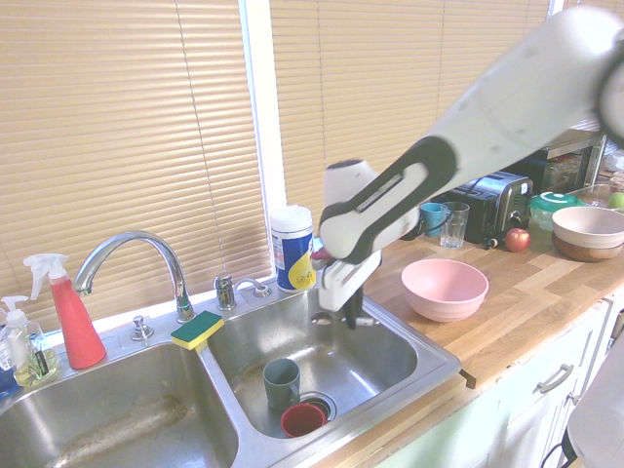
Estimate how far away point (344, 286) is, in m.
0.739
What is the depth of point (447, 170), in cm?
46.7
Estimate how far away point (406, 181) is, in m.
0.495
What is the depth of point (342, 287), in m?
0.733
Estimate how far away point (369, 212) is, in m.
0.543
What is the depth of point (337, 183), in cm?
67.7
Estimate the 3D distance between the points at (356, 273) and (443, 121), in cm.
37.5
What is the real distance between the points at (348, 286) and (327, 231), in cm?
19.2
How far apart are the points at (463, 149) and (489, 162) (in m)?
0.036
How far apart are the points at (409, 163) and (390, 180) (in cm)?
3.5
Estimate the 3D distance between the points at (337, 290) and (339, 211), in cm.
19.4
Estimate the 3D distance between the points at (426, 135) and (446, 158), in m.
0.044
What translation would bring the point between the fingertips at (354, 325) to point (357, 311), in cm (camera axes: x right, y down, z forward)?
0.4, -3.5, -2.4
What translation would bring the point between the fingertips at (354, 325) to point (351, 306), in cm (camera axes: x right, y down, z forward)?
-1.1, -4.9, -4.5
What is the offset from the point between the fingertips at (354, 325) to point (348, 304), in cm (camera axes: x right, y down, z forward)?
-1.7, -5.2, -4.3
